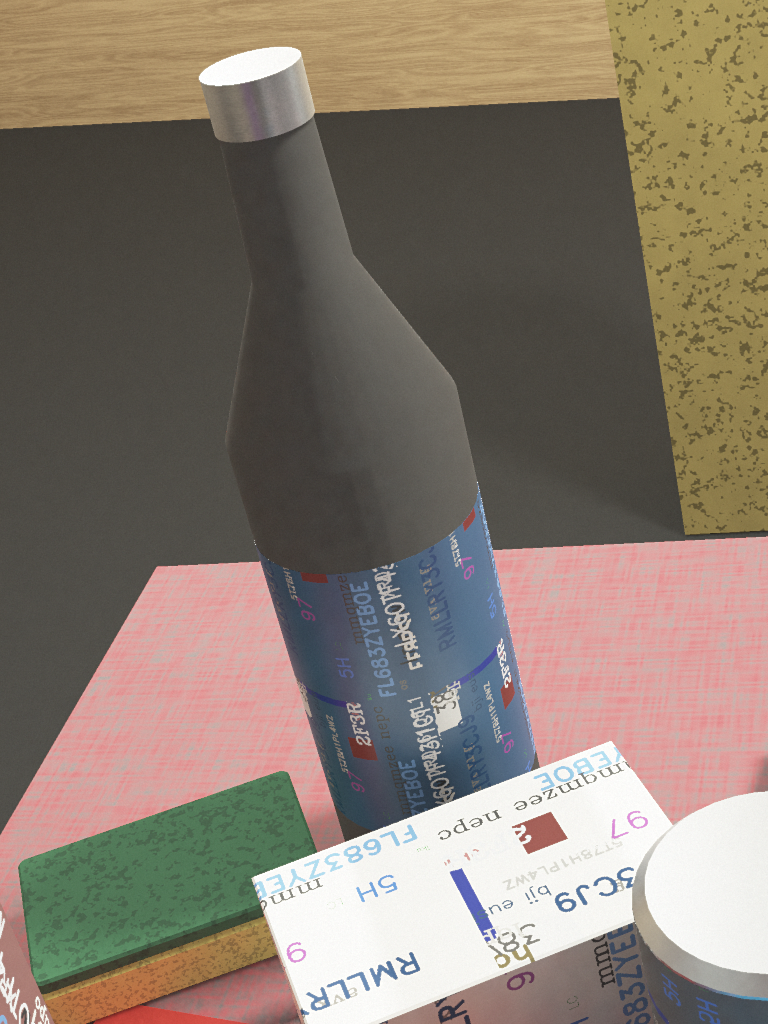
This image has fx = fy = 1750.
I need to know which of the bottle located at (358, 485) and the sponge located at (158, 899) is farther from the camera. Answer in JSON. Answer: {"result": "sponge"}
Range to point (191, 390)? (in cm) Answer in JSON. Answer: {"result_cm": 298.7}
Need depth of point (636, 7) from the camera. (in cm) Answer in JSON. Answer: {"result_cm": 192.5}
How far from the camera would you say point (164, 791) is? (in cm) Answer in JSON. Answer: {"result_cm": 71.7}
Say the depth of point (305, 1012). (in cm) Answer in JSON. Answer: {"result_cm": 50.9}
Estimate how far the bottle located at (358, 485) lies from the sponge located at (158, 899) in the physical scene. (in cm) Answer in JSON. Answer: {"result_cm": 18.8}
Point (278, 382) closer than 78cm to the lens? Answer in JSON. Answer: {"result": true}
